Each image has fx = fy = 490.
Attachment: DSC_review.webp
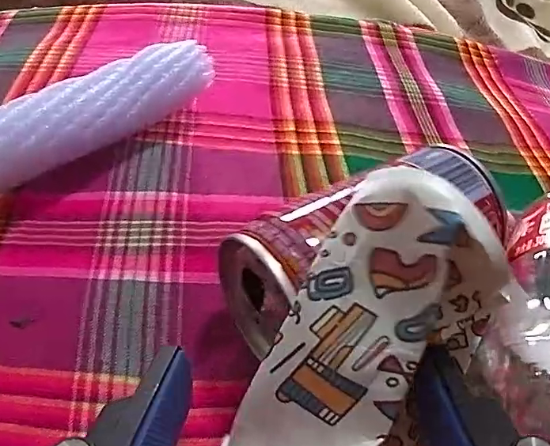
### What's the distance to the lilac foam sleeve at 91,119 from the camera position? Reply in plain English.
From the lens, the lilac foam sleeve at 91,119 is about 17.7cm away.

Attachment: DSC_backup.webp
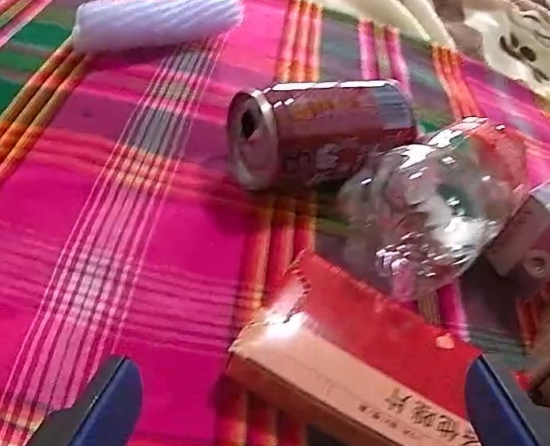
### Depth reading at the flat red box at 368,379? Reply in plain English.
The z-distance from the camera to the flat red box at 368,379 is 15.3cm.

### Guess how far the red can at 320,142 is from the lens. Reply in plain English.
The distance from the camera to the red can at 320,142 is 21.0cm.

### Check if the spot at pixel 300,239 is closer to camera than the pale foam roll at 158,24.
yes

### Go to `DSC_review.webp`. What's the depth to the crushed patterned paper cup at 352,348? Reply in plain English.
In camera coordinates, the crushed patterned paper cup at 352,348 has a depth of 9.8cm.

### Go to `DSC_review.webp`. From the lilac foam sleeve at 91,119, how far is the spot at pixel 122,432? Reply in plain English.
The distance separating the lilac foam sleeve at 91,119 and the spot at pixel 122,432 is roughly 12.9cm.

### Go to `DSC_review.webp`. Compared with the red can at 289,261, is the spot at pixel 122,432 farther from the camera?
no

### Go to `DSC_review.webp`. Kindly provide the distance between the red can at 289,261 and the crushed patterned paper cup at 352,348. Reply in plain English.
Going straight from the red can at 289,261 to the crushed patterned paper cup at 352,348 covers 3.1cm.

